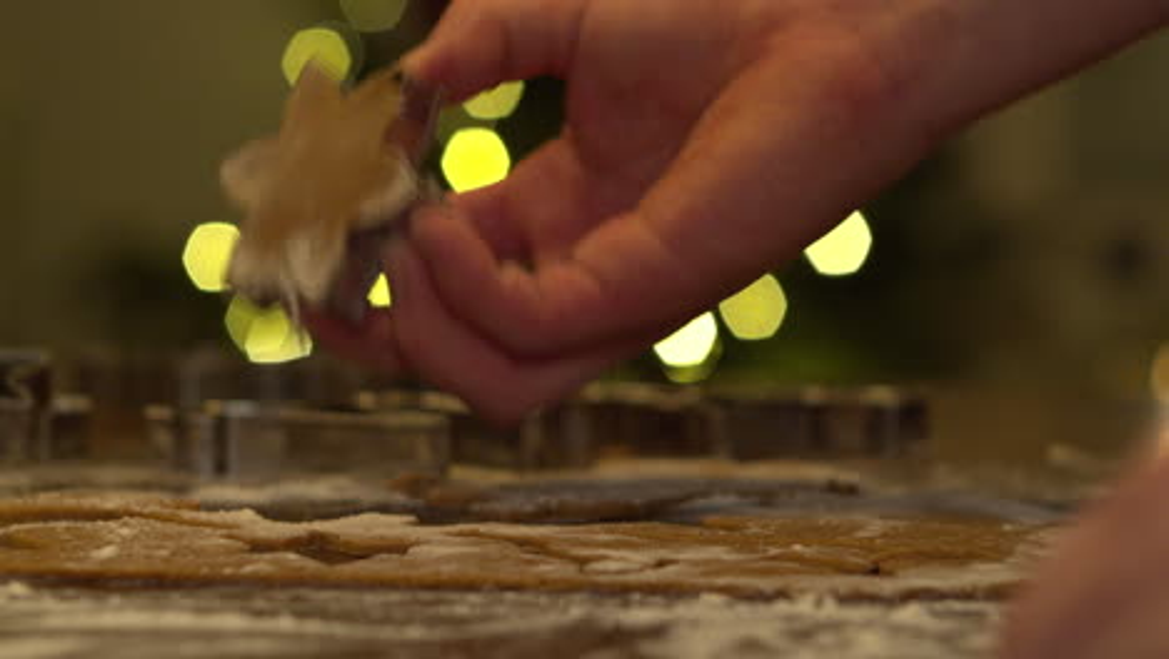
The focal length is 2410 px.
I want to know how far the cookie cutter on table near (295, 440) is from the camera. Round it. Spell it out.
fifty-eight centimetres
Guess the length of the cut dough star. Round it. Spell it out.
five centimetres
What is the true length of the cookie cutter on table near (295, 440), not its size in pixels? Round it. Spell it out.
seven centimetres
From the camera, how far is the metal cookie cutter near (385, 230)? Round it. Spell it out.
forty-six centimetres
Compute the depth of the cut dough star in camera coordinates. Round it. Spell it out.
forty-seven centimetres
